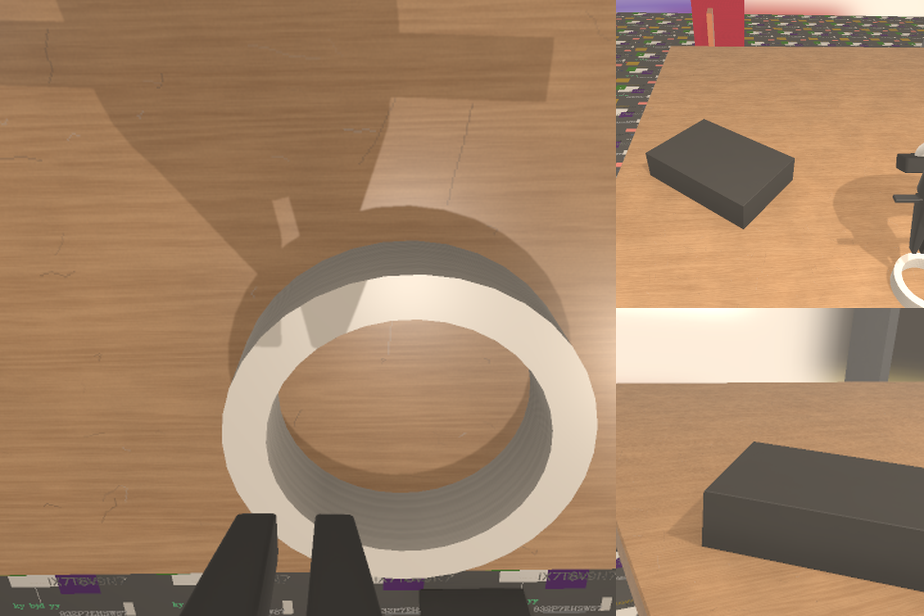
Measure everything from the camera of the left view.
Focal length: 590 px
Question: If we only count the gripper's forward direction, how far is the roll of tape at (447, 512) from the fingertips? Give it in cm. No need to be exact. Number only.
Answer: 6

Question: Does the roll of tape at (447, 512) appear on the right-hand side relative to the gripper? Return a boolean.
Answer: True

